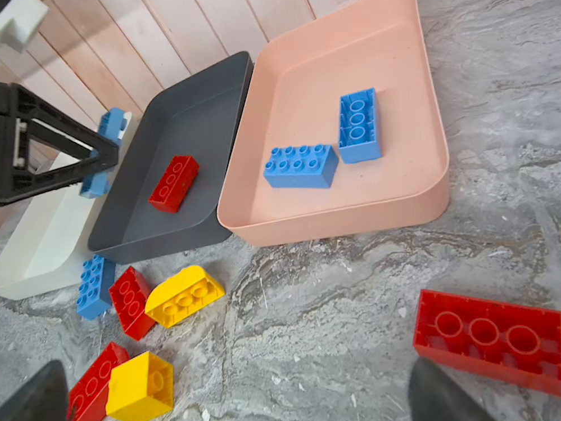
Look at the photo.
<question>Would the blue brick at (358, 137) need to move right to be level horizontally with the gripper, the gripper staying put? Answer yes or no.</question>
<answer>No</answer>
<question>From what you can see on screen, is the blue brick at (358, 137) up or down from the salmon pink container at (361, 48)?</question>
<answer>Down</answer>
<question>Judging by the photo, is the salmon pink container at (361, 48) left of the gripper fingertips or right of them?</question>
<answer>Right</answer>
